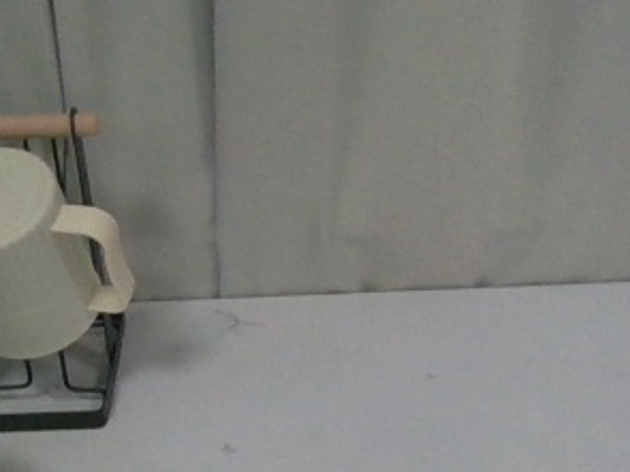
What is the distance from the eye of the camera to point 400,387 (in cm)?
54.8

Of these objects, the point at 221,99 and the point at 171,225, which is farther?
the point at 171,225

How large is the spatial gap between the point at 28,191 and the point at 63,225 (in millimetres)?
25

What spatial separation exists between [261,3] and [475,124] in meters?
0.166

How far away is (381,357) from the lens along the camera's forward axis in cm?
58.1

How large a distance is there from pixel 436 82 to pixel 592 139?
4.72 inches

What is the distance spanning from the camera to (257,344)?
592 millimetres

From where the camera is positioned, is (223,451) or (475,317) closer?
(223,451)

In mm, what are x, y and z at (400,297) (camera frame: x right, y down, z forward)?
(64, 48, 653)

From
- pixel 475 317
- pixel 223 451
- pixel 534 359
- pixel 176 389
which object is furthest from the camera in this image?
pixel 475 317

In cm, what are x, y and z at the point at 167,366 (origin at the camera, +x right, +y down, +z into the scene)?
(-10.0, 8.8, 56.6)

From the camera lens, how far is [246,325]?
0.616m

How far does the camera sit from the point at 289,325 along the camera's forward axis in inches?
24.27

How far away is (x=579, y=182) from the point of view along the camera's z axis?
24.12 inches

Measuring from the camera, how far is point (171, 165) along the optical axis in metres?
0.571

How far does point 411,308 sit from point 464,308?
39mm

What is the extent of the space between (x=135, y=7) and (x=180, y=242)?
0.567 feet

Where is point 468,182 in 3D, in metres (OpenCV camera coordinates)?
(0.106, -0.036, 0.604)

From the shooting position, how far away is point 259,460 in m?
0.482

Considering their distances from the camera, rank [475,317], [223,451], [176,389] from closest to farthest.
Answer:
[223,451] → [176,389] → [475,317]

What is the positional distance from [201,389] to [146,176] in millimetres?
149

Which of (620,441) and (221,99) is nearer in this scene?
(620,441)

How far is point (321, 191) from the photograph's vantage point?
594 mm
